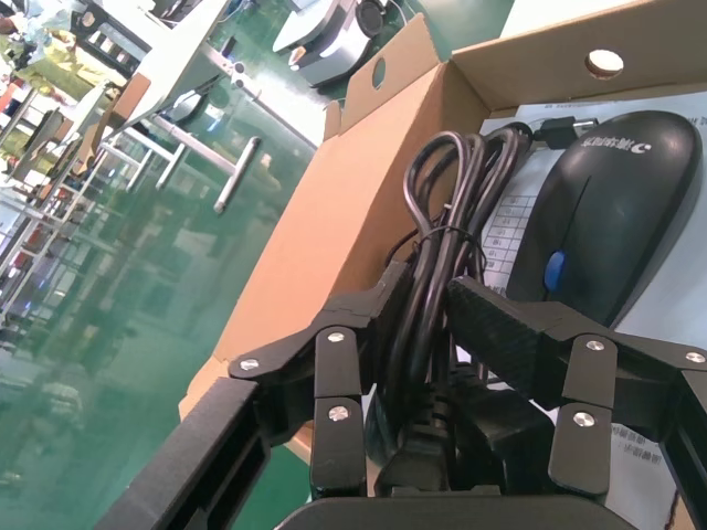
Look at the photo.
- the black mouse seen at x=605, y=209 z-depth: 0.2 meters
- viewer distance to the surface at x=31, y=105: 4.6 meters
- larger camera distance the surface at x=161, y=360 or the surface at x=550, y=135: the surface at x=161, y=360
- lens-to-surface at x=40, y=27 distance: 3.8 meters
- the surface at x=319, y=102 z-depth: 2.5 meters
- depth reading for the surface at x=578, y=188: 0.2 meters
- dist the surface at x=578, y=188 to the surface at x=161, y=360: 2.6 meters
